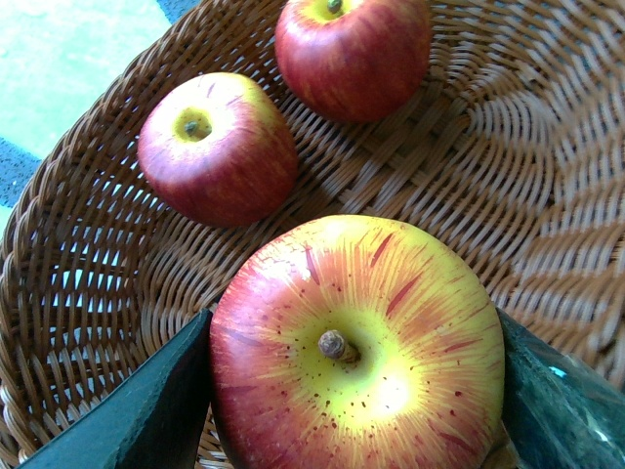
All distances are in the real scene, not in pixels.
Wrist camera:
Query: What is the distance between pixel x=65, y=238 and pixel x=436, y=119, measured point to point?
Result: 20.1 centimeters
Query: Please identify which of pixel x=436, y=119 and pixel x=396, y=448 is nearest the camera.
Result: Pixel x=396, y=448
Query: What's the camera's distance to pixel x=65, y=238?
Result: 18.7 centimeters
